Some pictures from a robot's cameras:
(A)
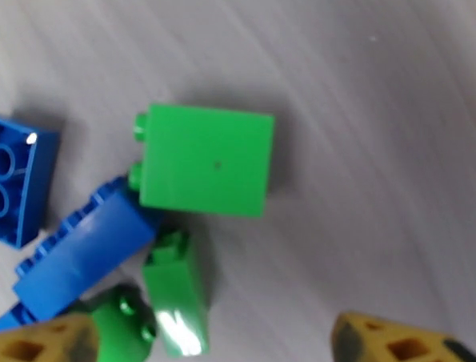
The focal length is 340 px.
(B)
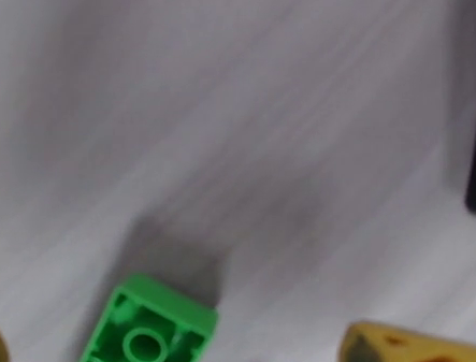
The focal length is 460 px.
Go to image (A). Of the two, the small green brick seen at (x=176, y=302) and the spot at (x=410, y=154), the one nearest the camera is the small green brick seen at (x=176, y=302).
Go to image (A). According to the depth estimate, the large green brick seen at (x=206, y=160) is 0.10 meters from the camera.
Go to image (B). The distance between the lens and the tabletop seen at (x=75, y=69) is 0.14 meters.
